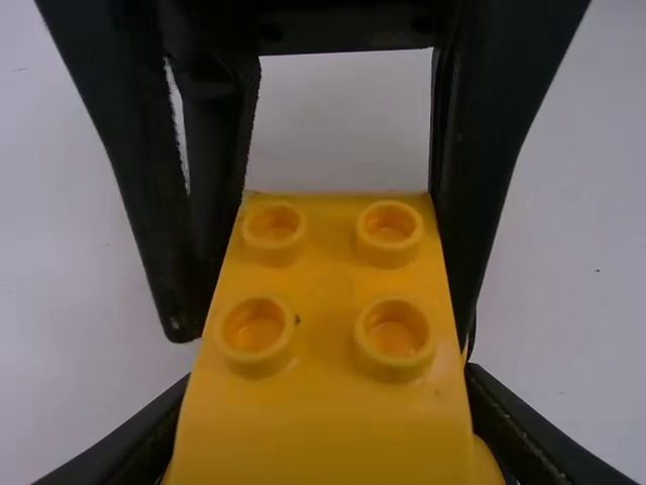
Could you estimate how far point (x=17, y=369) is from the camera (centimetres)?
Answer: 11
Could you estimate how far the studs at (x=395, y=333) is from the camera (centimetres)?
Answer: 6
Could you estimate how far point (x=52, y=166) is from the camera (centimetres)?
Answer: 16
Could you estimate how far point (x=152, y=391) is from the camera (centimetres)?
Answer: 10
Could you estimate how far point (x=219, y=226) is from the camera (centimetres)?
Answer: 9
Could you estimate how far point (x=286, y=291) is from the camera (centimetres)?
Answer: 7
